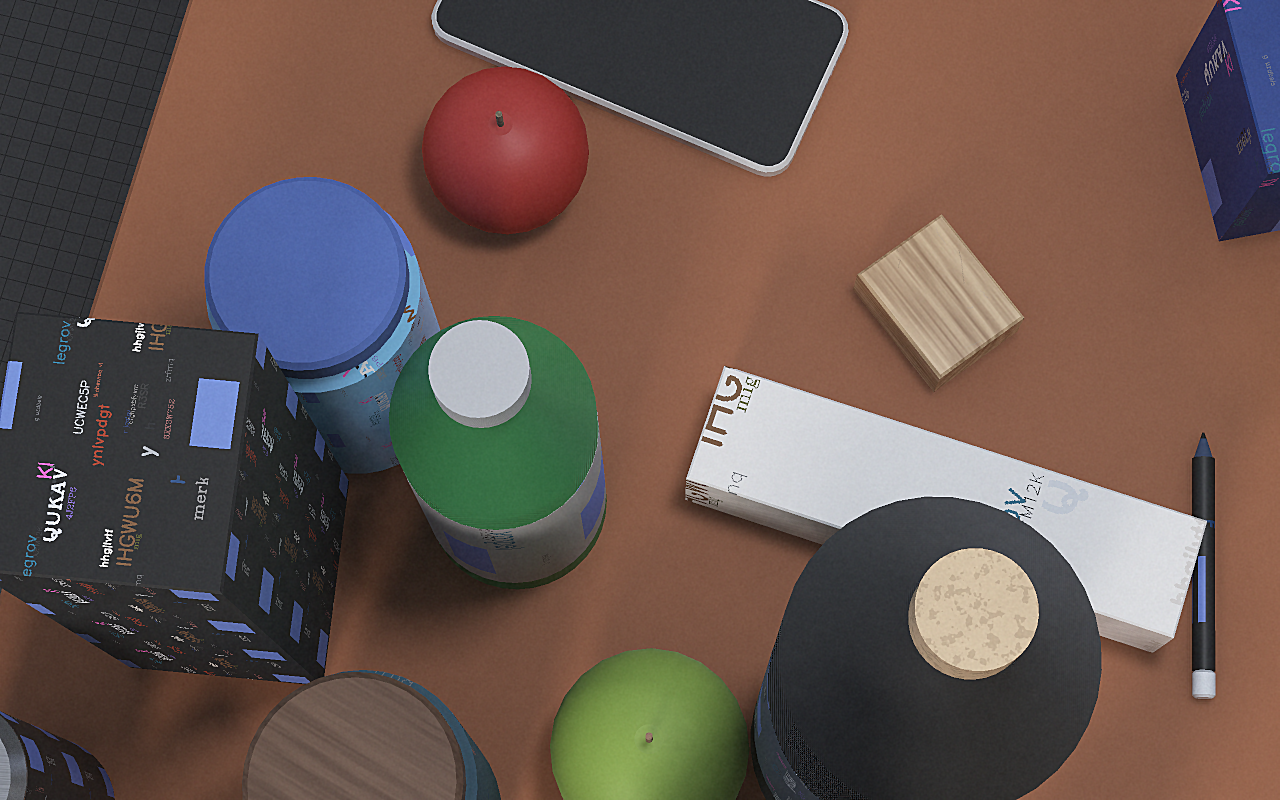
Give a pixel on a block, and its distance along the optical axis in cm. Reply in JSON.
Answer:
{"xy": [937, 303], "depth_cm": 90.2}

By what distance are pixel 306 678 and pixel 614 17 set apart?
0.930ft

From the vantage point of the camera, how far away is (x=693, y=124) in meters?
0.935

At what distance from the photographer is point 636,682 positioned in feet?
2.728

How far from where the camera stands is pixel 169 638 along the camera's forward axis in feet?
2.619

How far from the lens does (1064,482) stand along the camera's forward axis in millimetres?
868

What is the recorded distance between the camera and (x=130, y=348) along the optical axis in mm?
705

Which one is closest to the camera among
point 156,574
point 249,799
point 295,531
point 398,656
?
point 156,574

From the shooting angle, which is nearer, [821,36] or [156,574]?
[156,574]

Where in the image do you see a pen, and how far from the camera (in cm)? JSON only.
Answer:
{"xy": [1204, 574], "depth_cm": 89.1}

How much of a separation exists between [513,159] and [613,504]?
13.5 centimetres

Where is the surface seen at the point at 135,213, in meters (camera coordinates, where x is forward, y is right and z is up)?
(0.937, -0.196, 0.072)

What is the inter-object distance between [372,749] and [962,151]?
352 mm

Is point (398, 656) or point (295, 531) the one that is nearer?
point (295, 531)

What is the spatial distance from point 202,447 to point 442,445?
0.082 meters

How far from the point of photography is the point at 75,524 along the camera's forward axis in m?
0.693

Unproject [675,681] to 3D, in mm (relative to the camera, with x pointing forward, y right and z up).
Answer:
(832, 12, -97)

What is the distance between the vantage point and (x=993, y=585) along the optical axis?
585mm

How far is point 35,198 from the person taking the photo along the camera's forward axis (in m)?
1.681
